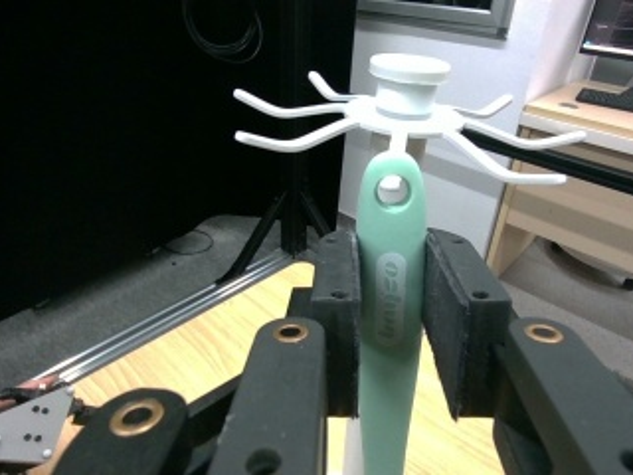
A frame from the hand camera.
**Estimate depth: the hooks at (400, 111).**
0.4 feet

